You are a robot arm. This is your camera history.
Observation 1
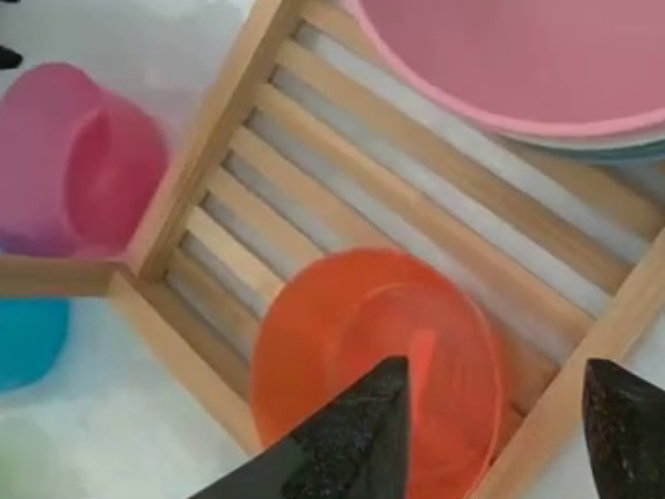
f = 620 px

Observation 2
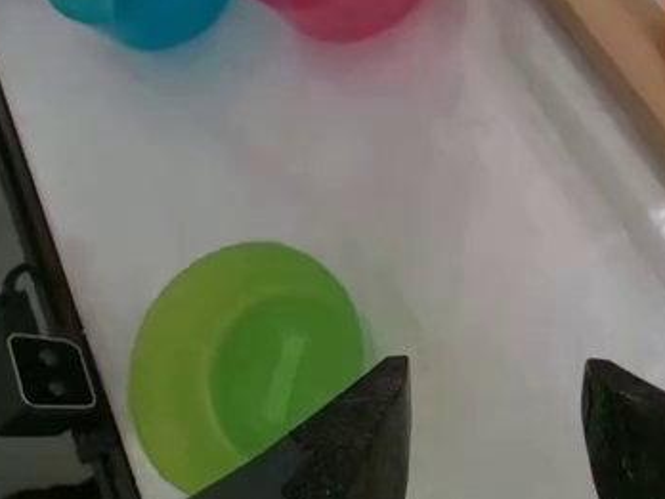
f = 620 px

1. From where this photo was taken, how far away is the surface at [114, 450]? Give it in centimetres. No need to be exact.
37 cm
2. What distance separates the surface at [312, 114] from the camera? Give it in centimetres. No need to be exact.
38 cm
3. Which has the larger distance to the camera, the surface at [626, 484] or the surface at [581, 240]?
The surface at [581, 240]
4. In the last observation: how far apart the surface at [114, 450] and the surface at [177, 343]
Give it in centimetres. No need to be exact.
8 cm
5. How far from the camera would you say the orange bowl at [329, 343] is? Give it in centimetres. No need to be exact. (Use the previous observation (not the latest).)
31 cm
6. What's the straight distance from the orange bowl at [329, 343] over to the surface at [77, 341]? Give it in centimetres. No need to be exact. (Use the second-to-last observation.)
21 cm
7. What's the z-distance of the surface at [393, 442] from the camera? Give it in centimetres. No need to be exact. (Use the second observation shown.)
8 cm
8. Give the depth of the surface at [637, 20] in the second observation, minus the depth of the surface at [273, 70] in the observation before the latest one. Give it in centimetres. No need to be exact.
-5 cm
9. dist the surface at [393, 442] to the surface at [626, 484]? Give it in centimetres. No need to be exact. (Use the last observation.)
3 cm
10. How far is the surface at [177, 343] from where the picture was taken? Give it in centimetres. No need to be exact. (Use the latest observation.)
35 cm
